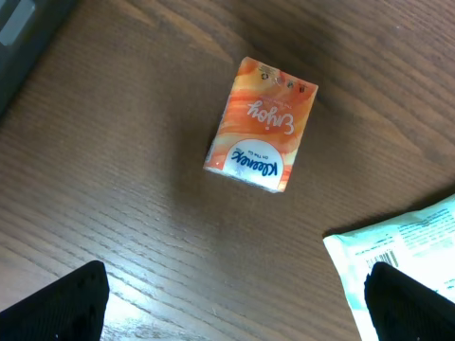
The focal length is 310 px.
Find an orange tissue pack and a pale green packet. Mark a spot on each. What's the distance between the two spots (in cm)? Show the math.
Orange tissue pack: pixel (252, 154), depth ≈ 19.0 cm
Pale green packet: pixel (442, 242), depth ≈ 20.8 cm
Offset in the image plane ≈ 14.3 cm
Depth offset = 20.8 - 19.0 = 1.8 cm
Total distance = sqrt(offset in the image plane^2 + depth offset^2) = sqrt(14.3^2 + 1.8^2) = 14.4 cm
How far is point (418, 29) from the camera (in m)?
0.243
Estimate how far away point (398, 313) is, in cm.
7.8
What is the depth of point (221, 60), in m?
0.220
